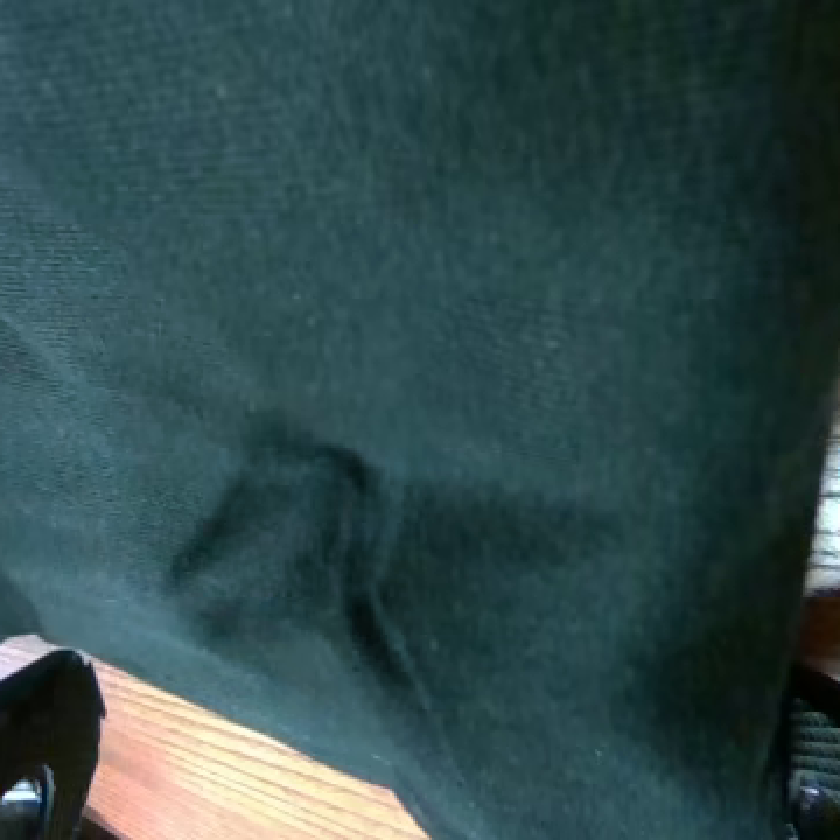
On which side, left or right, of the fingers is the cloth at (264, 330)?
left

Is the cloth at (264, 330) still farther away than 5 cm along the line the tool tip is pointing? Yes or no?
no

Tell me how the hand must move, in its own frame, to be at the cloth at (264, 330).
left 1.9 cm, up 4.2 cm and forward 1.9 cm

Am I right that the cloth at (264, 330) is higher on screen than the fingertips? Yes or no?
yes

